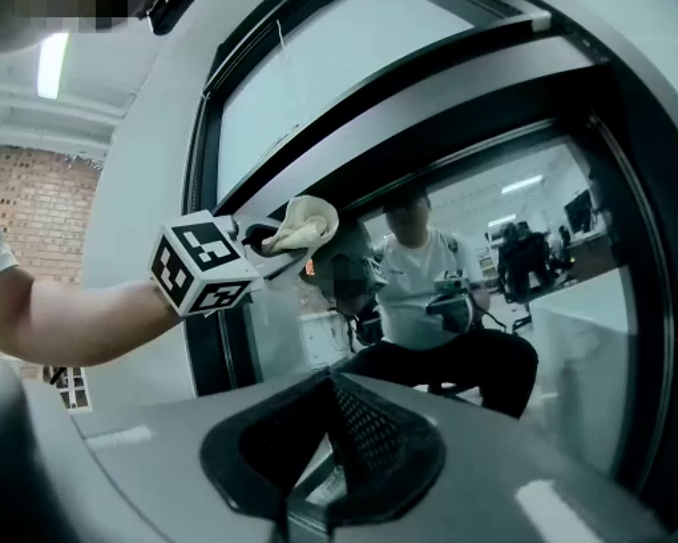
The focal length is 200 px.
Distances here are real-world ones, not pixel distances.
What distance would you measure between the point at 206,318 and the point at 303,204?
0.471m

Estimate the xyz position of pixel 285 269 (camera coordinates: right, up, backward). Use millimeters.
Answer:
(-76, 3, -278)

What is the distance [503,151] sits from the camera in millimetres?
222

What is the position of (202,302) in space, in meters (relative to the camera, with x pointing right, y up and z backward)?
(-0.128, -0.029, -0.166)

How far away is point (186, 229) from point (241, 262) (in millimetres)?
60

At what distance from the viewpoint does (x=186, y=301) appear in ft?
0.492

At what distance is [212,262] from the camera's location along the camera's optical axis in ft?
0.515

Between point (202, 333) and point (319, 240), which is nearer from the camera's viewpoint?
point (319, 240)

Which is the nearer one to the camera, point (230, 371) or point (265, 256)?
point (265, 256)

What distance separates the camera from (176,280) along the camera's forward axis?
0.146 metres

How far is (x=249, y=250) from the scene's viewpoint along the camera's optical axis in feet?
0.783

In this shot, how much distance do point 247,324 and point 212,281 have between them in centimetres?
51.4

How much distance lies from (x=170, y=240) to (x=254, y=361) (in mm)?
561

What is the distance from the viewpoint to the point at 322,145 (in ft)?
0.819

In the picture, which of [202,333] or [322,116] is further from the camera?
[202,333]

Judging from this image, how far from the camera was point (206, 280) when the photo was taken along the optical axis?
144 millimetres

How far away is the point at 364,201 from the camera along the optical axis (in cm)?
31.4
